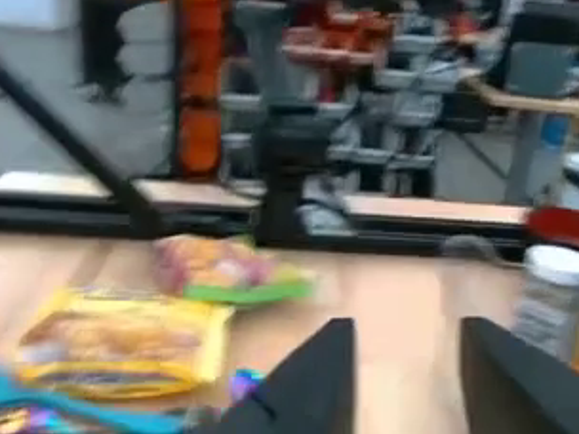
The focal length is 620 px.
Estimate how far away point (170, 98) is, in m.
2.599
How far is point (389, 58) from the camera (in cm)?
219.4
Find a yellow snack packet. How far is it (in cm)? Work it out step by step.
Position in the image: (117, 345)
Edge pixels: (25, 334), (224, 359)
Apparent size = sqrt((224 - 25)^2 + (359 - 334)^2) = 201 px
Actual size ≈ 13.9 cm
Depth = focal length * actual size / apparent size = 620 * 13.9 / 201 = 42.9 cm
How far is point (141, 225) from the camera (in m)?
0.653
